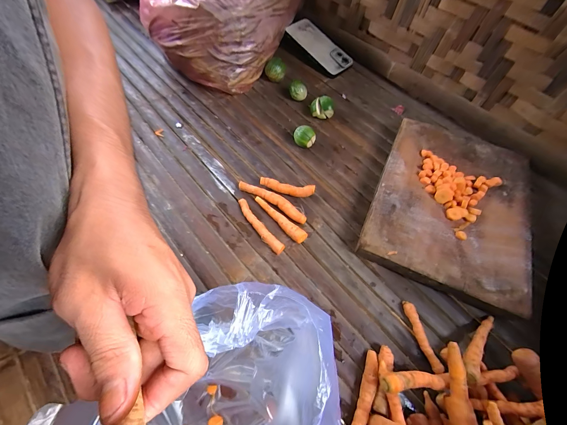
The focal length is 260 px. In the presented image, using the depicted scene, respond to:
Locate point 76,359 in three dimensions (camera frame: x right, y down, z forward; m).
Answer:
(-0.104, 0.074, 0.131)

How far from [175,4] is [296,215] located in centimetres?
42.2

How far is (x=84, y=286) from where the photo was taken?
0.420 ft

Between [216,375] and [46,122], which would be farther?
[216,375]

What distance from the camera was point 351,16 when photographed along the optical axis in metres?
0.581

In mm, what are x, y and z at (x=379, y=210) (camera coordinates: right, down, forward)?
(144, -3, 389)

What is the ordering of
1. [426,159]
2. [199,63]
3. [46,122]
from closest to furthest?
[46,122]
[426,159]
[199,63]

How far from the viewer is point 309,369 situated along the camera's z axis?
0.284 meters

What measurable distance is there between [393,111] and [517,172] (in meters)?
0.242

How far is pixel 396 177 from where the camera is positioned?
42.3 cm

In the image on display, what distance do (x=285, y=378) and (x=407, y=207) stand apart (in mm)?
290

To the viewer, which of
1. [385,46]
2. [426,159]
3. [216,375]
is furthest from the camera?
[385,46]

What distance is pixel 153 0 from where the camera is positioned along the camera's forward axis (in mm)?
469

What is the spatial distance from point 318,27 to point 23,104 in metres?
0.680

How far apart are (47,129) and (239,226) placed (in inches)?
11.29

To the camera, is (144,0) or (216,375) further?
(144,0)

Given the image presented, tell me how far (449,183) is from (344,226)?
0.179 metres

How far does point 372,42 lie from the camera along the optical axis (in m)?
0.569

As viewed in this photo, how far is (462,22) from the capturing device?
1.450ft

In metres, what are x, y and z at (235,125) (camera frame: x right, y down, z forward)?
(-0.095, -0.171, 0.512)

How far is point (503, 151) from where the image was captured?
1.482ft

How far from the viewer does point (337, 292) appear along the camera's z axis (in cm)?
36.8

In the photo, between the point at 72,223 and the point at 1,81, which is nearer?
the point at 1,81
